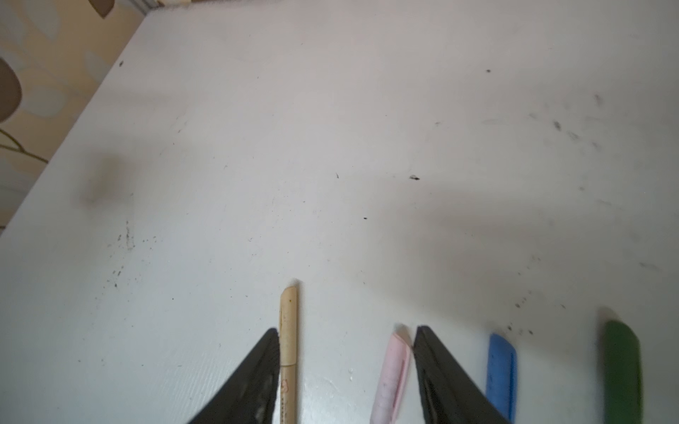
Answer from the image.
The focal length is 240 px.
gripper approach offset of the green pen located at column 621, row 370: 2.1 cm
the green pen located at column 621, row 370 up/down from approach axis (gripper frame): down by 5.7 cm
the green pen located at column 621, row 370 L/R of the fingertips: right
